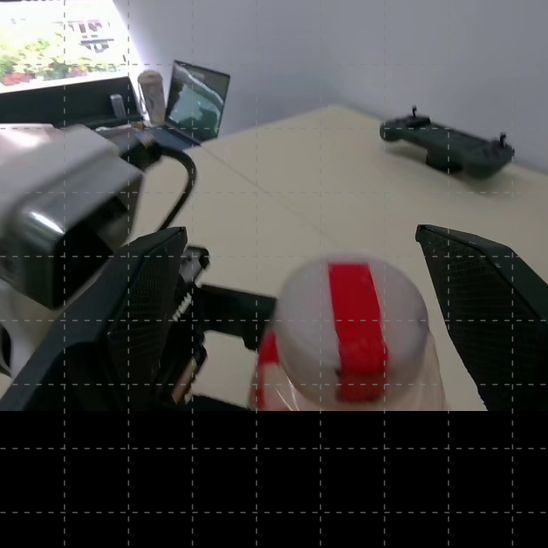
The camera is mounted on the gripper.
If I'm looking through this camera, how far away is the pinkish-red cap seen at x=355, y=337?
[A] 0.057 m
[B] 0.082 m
B
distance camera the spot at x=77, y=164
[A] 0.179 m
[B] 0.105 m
B
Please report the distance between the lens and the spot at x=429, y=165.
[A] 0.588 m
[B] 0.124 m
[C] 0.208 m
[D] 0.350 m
A
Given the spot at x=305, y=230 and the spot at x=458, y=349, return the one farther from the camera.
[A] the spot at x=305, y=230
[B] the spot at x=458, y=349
A
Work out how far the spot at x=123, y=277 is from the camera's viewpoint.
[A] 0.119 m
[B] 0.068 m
B
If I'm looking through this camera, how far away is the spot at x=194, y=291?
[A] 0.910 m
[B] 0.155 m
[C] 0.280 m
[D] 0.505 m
B
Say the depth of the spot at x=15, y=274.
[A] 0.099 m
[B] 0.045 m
A
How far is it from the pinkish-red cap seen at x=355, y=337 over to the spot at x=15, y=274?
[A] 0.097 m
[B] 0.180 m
A
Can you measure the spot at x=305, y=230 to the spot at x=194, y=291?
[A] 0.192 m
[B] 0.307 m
B
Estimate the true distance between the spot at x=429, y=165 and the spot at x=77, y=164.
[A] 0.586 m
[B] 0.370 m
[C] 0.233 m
A
